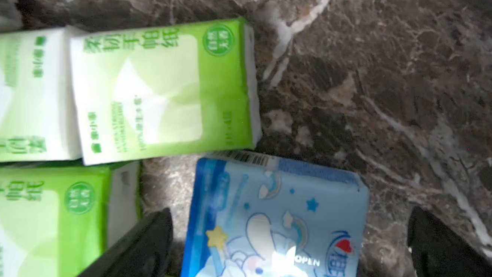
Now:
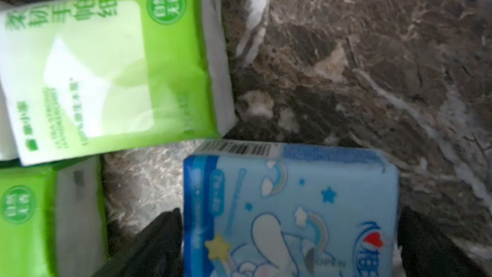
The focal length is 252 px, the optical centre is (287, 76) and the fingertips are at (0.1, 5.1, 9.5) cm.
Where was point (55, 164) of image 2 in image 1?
[112, 165]
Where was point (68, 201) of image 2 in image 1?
[117, 197]
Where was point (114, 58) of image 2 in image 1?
[173, 80]
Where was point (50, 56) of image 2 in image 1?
[120, 76]
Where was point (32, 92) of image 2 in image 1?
[102, 105]
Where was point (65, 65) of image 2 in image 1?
[132, 84]
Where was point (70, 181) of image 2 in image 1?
[119, 181]
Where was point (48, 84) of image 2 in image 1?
[115, 98]
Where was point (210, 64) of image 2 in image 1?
[249, 89]
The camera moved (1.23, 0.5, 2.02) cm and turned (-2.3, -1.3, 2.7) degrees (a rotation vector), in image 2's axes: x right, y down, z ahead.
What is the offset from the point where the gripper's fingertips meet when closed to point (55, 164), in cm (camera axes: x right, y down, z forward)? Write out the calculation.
Match in image 1: (112, 165)
Lens distortion: small
With the camera's turn undone = (112, 165) rotated by (2.3, 1.3, -2.7) degrees = (127, 160)
Parallax in x = 127 - 55 = 72 px
Pixels from centre = 127 - 287 = -160 px
Depth = (focal length * move right - pixels from centre * move ahead) / parallax = (252 * 1.23 - (-160) * 2.02) / 72 = (309.96 - (-323.2)) / 72 = 633.16 / 72 = 8.8 cm
Right of the camera: about -8.1 cm
Down from the camera: about 2.8 cm
From the fingertips = (right, down, depth) - fingertips = (-8.1, 2.8, 8.8) - (0.1, 5.1, 9.5) = (-8.2, -2.3, -0.7) cm
Between the fingers? no
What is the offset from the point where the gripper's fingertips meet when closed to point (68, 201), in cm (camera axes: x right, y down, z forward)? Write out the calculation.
Match in image 1: (117, 197)
Lens distortion: small
With the camera's turn undone = (117, 197) rotated by (2.3, 1.3, -2.7) degrees = (134, 191)
Parallax in x = 134 - 68 = 66 px
Pixels from centre = 134 - 287 = -153 px
Depth = (focal length * move right - pixels from centre * move ahead) / parallax = (252 * 1.23 - (-153) * 2.02) / 66 = (309.96 - (-309.06)) / 66 = 619.02 / 66 = 9.4 cm
Right of the camera: about -8.2 cm
Down from the camera: about 4.3 cm
From the fingertips = (right, down, depth) - fingertips = (-8.2, 4.3, 9.4) - (0.1, 5.1, 9.5) = (-8.3, -0.8, -0.1) cm
Between the fingers? no
